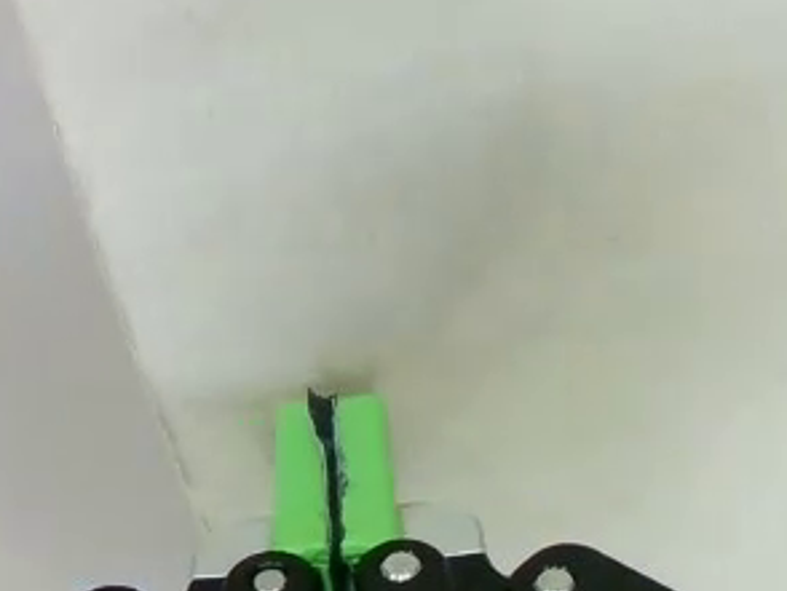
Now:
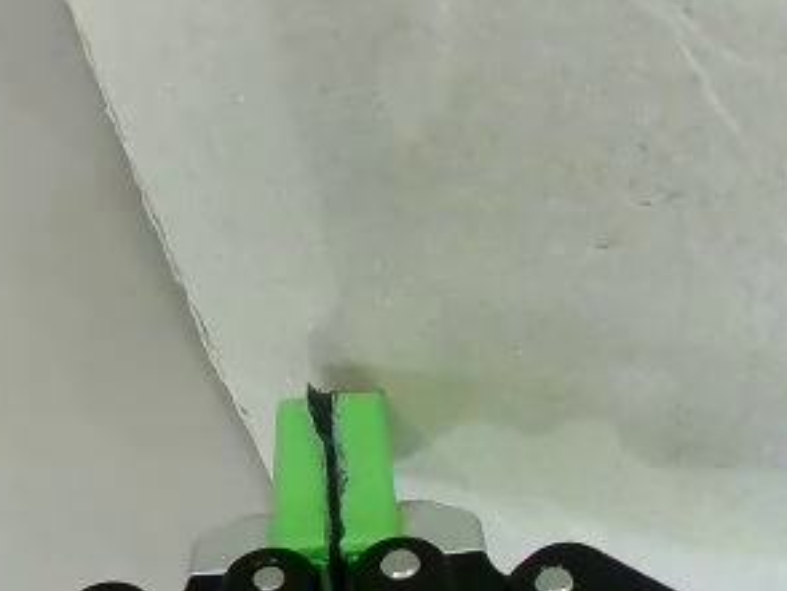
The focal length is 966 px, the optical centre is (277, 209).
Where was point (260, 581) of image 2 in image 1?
on the gripper
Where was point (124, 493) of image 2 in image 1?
hidden
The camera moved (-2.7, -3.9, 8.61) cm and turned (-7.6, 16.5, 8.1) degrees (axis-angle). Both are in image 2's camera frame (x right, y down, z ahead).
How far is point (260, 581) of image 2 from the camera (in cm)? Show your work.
Same point in image 1: it moves with the camera, so can't triangulate
Estimated depth ~ 10.2 cm
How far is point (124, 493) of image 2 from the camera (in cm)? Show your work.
Same point in image 1: hidden, so can't triangulate
Estimated depth ~ 25.0 cm
